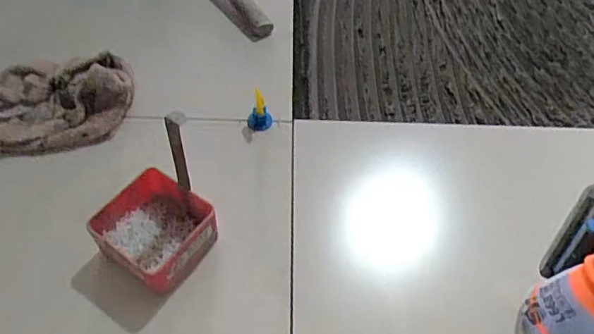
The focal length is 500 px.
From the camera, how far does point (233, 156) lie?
63.7 centimetres

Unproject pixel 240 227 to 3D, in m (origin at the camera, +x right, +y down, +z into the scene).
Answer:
(-0.067, 0.071, 0.593)

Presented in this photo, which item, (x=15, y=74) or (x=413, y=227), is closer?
(x=15, y=74)

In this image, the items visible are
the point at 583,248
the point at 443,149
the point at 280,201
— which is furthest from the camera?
the point at 443,149

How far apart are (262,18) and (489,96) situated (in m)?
0.355

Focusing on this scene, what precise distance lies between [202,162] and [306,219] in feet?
0.689

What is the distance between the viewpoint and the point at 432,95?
73.2 centimetres

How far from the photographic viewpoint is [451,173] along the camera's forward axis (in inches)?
28.48

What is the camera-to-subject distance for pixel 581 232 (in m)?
0.458

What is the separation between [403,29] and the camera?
817 millimetres

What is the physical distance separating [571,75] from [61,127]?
73.2 cm

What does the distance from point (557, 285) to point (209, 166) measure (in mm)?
388

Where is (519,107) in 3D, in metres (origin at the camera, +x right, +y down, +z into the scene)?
(0.319, -0.085, 0.722)

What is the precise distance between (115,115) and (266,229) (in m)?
0.240

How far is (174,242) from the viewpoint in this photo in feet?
1.835

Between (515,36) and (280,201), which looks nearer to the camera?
(280,201)

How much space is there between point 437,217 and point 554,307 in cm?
35.8

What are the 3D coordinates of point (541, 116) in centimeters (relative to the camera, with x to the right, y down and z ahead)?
(34.6, -7.1, 71.4)

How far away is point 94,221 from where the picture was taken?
1.752 feet

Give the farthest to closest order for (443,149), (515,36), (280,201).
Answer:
(515,36) → (443,149) → (280,201)

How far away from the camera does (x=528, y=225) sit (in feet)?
2.416

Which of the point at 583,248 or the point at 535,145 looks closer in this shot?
the point at 583,248

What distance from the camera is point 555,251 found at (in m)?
0.488
